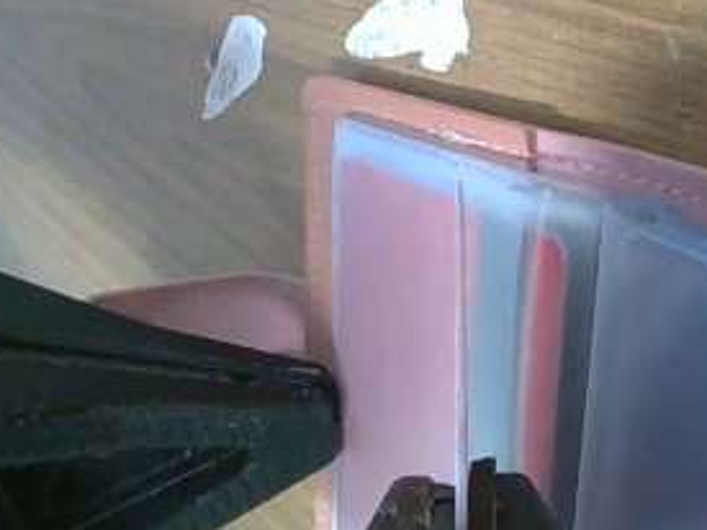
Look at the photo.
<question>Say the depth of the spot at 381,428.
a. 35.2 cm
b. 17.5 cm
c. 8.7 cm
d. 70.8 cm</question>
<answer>b</answer>
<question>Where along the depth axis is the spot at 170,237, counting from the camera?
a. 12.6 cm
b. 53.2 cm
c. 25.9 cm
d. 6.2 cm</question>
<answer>c</answer>
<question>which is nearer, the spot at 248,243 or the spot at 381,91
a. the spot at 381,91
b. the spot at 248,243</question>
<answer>a</answer>
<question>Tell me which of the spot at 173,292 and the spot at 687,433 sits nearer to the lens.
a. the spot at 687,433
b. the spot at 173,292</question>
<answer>a</answer>
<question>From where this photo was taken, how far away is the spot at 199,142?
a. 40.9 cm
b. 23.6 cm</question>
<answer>b</answer>
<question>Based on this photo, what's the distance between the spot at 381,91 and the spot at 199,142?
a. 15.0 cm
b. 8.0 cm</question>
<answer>b</answer>
